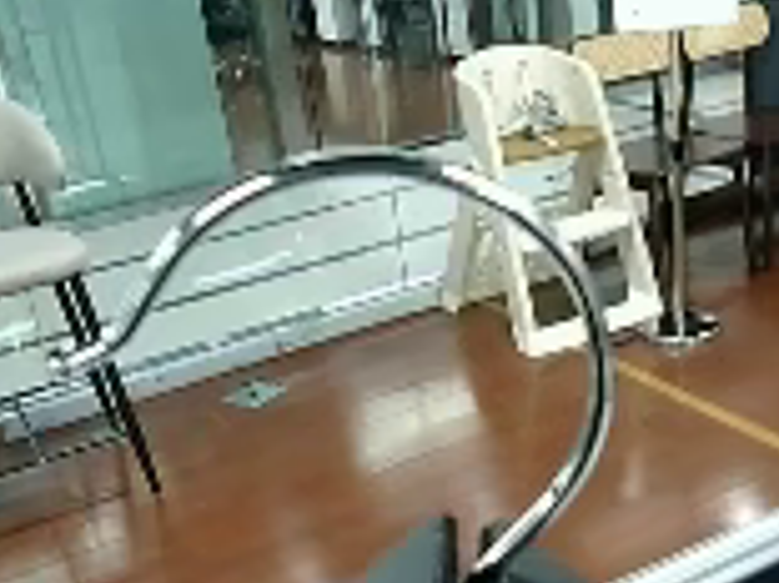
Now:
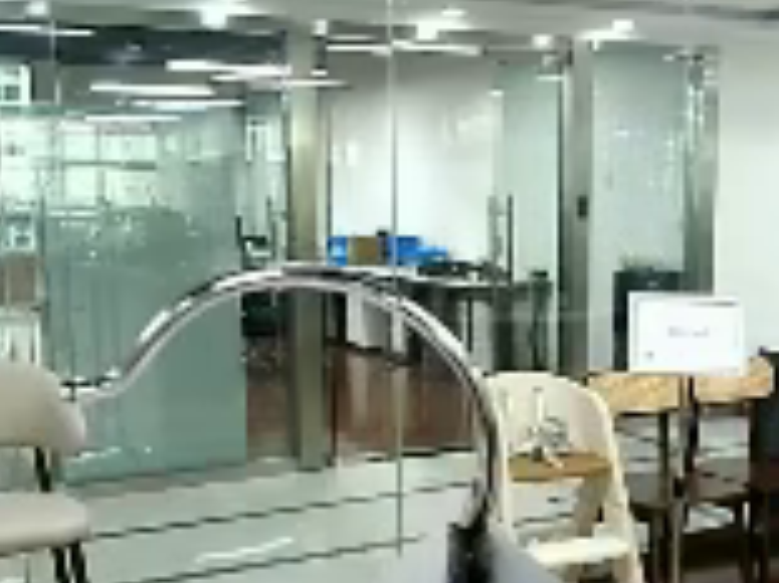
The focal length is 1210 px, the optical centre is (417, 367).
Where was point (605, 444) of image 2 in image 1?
[596, 114]
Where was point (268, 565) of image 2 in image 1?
[272, 278]
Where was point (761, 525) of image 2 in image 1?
[761, 180]
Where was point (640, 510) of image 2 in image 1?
[638, 178]
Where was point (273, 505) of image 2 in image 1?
[267, 217]
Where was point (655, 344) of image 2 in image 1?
[641, 0]
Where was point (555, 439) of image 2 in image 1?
[545, 115]
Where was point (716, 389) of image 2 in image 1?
[707, 42]
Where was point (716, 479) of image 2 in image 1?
[711, 139]
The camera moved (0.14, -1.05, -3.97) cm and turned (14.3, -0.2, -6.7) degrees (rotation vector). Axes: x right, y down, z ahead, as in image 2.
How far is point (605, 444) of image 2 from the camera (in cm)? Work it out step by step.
Same point in image 1: (596, 114)
Lens distortion: small
Corrected for the turn = (596, 114) rotated by (-14.3, 0.2, 6.7) degrees = (607, 441)
Disparity in y = 441 - 444 = -3 px, too small to triangulate
Depth by eye ≈ 379.4 cm
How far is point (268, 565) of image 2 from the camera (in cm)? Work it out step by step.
Same point in image 1: (272, 278)
Lens distortion: small
Corrected for the turn = (272, 278) rotated by (-14.3, 0.2, 6.7) degrees = (268, 565)
Disparity in x = 268 - 268 = 0 px, too small to triangulate
Depth by eye ≈ 395.0 cm
